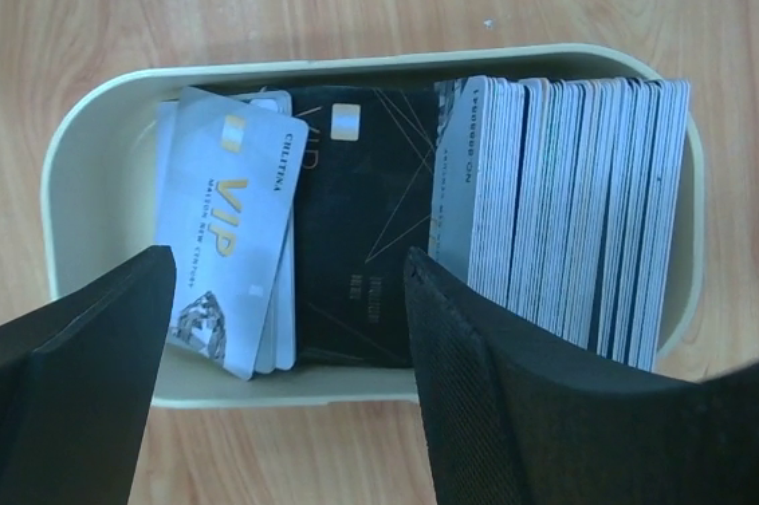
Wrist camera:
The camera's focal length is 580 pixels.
**Question:** How long is the white VIP credit card at <238, 146>, as best you can tell?
[a] 0.038 meters
[b] 0.128 meters
[c] 0.057 meters
[d] 0.085 meters
**Answer:** d

**Question:** Planning a pinch grasp on the dark card at <364, 190>: how wide is it?
[a] 0.068 meters
[b] 0.112 meters
[c] 0.025 meters
[d] 0.041 meters
**Answer:** d

**Question:** Roughly how long would you say the dark card at <364, 190> is?
[a] 0.044 meters
[b] 0.087 meters
**Answer:** b

**Question:** What distance is the dark card at <364, 190> from the camera at?
[a] 0.085 meters
[b] 0.041 meters
[c] 0.177 meters
**Answer:** c

**Question:** how far away is the white VIP credit card at <238, 146> from the camera in this shot
[a] 0.181 meters
[b] 0.100 meters
**Answer:** a

